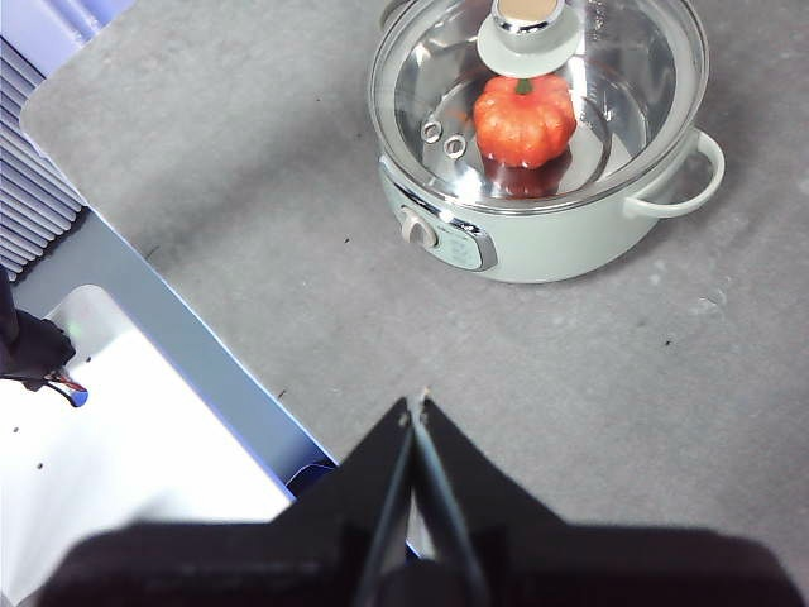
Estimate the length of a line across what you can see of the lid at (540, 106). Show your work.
Physical size ≈ 22.8 cm
Edge pixels: (371, 106), (698, 106)
Size in the image = 698 − 371 = 327 px
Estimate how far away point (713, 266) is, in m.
0.47
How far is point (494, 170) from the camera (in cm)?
48.4
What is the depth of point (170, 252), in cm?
58.7
